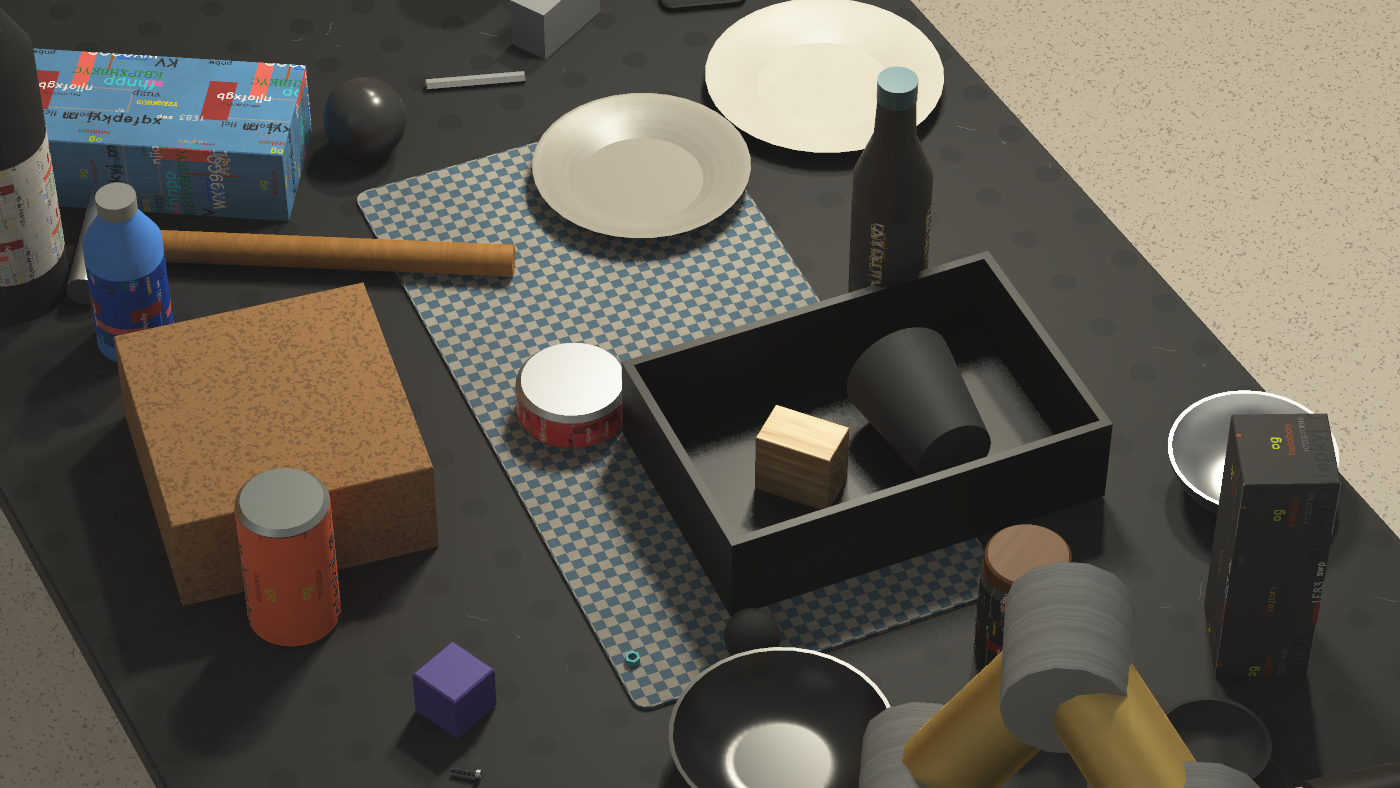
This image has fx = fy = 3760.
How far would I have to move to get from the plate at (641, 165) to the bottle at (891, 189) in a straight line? Approx. 0.30 metres
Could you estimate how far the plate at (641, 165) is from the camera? Approx. 3.02 metres
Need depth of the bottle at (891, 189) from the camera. Approx. 2.79 metres
